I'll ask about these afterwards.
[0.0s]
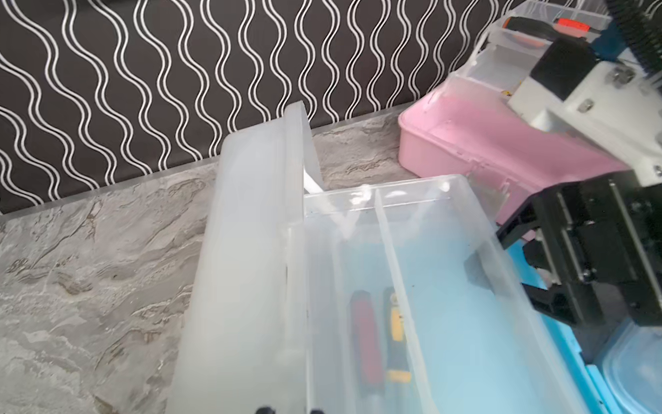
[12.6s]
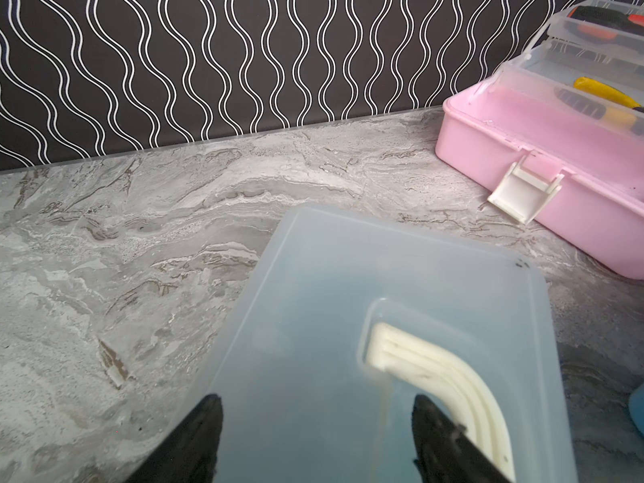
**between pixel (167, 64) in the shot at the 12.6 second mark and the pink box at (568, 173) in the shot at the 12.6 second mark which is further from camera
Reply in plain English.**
Pixel (167, 64) in the shot at the 12.6 second mark is more distant.

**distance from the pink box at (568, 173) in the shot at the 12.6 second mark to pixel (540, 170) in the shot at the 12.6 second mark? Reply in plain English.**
Roughly 2.2 centimeters in a straight line.

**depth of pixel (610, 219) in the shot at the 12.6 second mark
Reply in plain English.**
25.6 centimeters or so.

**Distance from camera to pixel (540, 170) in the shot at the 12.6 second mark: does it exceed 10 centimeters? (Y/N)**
Y

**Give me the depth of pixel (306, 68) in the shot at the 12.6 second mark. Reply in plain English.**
Roughly 40.3 centimeters from the viewpoint.

